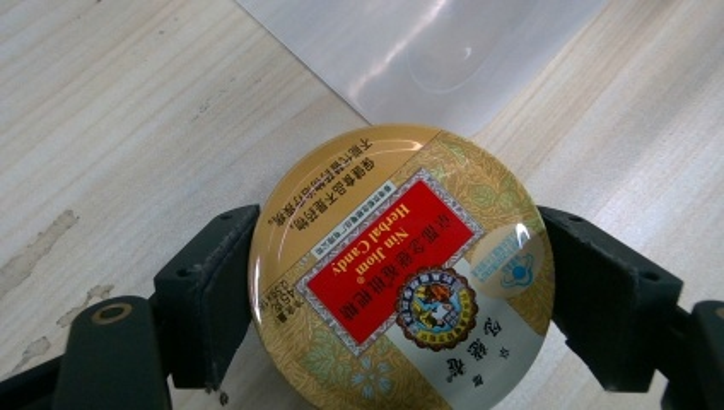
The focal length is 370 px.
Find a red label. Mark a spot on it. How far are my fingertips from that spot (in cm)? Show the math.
Where the fingertips would meet: at (393, 229), depth ~ 11.4 cm
Red label: at (414, 238), depth ~ 7.9 cm
Forward = object depth - fingertip depth = 7.9 - 11.4 = -3.5 cm
Right of the fingertips ~ 0.2 cm
Down from the fingertips ~ 0.0 cm
Distance = sqrt(forward**2 + right**2 + down**2) = sqrt((-3.5)**2 + 0.2**2 + 0.0**2) = 3.5 cm
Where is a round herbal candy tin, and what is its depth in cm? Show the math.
Pixel: (400, 281)
Edges: (251, 266), (552, 266)
Apparent span = 552 - 251 = 301 px
Physical span ~ 6.5 cm
Depth = focal length * physical span / apparent span = 370 * 6.5 / 301 = 8.0 cm
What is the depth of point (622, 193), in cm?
12.7
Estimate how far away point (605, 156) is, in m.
0.129
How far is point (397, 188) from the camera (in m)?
0.081
